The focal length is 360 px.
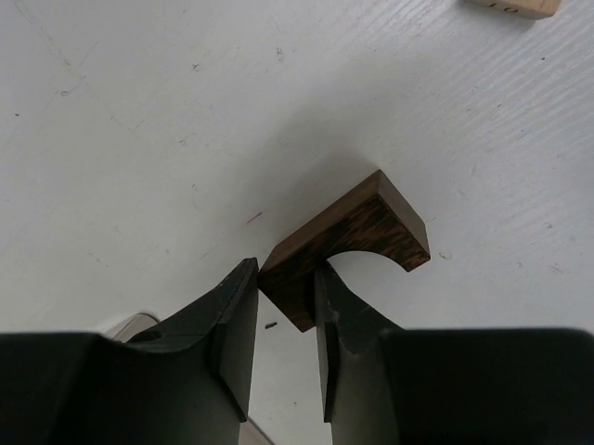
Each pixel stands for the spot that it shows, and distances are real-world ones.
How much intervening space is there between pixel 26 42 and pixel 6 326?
18.7cm

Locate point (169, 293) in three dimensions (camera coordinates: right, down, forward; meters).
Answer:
(-0.069, 0.035, 0.193)

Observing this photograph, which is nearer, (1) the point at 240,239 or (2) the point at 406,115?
(2) the point at 406,115

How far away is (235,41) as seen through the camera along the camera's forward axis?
133 mm

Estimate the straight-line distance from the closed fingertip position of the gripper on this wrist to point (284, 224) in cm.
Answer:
2.0

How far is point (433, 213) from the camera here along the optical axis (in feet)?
0.465

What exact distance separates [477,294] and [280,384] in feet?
0.378

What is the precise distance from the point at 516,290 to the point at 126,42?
186mm

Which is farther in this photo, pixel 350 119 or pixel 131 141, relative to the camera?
pixel 131 141

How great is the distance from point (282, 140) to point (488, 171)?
0.078 m

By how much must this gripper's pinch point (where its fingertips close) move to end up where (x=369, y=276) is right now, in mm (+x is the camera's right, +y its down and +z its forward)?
(37, 5, 11)

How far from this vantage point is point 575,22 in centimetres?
10.8

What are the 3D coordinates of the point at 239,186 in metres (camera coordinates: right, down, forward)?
(-0.026, -0.018, 0.157)

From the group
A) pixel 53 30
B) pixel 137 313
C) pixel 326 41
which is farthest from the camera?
pixel 137 313

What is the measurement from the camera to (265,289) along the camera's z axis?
0.138 metres

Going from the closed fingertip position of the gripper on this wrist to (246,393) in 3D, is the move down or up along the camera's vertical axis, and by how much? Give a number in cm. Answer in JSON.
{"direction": "down", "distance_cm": 3.5}

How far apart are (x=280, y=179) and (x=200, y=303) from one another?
2.77 inches

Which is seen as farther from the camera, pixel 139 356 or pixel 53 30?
pixel 53 30

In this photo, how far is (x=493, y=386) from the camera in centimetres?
3.1

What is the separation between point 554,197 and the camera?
0.129 meters

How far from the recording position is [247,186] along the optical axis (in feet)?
0.512

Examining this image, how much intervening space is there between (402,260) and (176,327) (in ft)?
0.249

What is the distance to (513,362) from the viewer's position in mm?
32

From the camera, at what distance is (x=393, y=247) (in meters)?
0.121

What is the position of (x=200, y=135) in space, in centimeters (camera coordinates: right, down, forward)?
(-4.1, -3.8, 15.1)

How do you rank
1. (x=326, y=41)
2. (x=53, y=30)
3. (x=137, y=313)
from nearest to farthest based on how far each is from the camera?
(x=326, y=41) → (x=53, y=30) → (x=137, y=313)

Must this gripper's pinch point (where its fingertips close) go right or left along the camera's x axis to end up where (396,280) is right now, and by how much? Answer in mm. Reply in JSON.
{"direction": "right", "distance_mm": 48}
